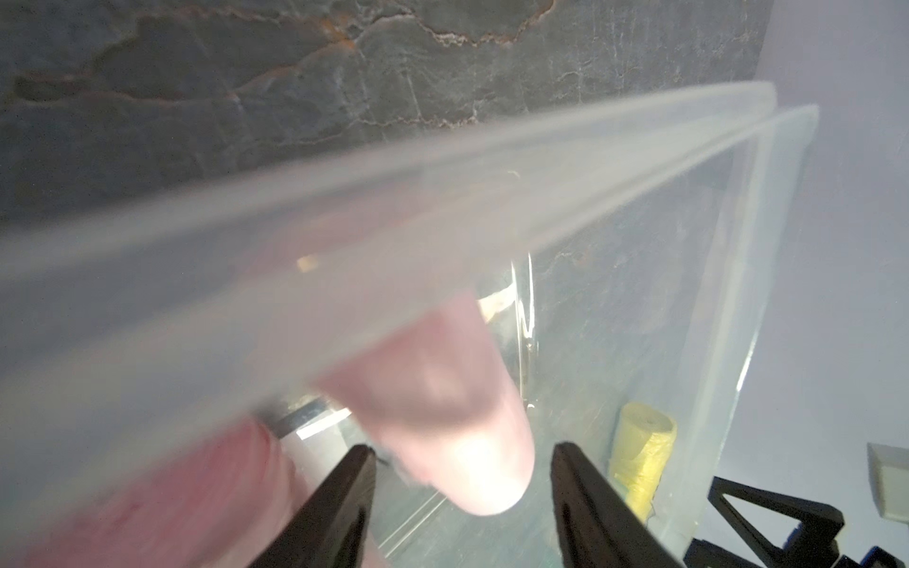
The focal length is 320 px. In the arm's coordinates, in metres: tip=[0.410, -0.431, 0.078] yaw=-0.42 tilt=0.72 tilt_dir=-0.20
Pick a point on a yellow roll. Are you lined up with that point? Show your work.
Yellow roll: pixel (645, 432)
Spot straight below the gripper: (375, 376)
Error right in the picture ~ 0.257 m
Error up in the picture ~ -0.158 m
Picture right, in the arm's axes = (cos(yaw), sin(yaw)) = (cos(-0.42), sin(-0.42)) = (0.913, -0.408)
Picture up, in the arm's axes = (-sin(yaw), cos(yaw)) = (0.408, 0.913)
Move = error right * picture right + error up * picture up = 0.257 * (0.913, -0.408) + (-0.158) * (0.408, 0.913) = (0.170, -0.249) m
New position = tip + move = (0.410, -0.431) + (0.170, -0.249) = (0.580, -0.680) m
Length of the move = sqrt(0.170**2 + (-0.249)**2) = 0.301 m
Lined up (within 0.02 m)? 0.301 >= 0.02, so no
